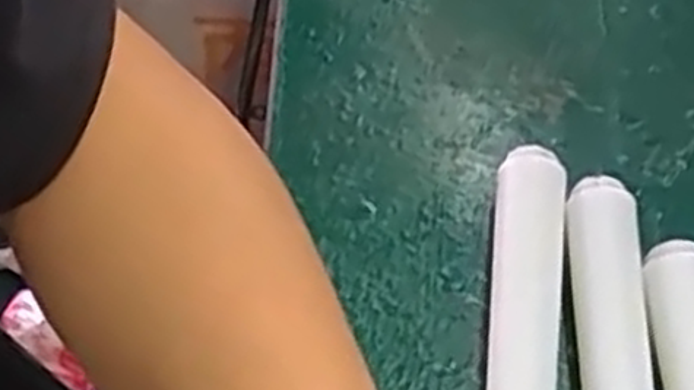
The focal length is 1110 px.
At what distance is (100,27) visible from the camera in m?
0.290

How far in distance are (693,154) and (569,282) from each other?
6.6 cm

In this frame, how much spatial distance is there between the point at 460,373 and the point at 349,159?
7.9 cm

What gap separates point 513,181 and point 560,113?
46 mm

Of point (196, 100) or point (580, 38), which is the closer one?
point (196, 100)

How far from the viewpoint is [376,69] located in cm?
36.3

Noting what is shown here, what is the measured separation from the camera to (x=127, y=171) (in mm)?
267

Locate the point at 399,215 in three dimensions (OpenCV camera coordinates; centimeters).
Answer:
(1.6, 0.6, 32.8)

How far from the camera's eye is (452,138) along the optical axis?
0.345 m

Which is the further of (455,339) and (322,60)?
(322,60)

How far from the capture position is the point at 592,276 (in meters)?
0.301

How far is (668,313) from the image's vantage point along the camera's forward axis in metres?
0.289

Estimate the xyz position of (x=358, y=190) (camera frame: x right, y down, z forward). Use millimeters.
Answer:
(4, -1, 334)

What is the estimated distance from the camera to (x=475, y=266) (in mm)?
314

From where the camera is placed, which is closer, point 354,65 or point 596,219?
point 596,219

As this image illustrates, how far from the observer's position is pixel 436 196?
0.332 m

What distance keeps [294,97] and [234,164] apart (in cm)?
7.9

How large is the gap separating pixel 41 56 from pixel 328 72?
11.5 centimetres

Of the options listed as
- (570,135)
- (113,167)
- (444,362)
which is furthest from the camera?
(570,135)

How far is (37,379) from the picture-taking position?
49.3 centimetres

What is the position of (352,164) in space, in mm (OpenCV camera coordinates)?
(2, -9, 340)

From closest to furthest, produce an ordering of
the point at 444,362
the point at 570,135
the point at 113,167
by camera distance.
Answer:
the point at 113,167, the point at 444,362, the point at 570,135

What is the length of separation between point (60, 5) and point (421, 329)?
0.418ft
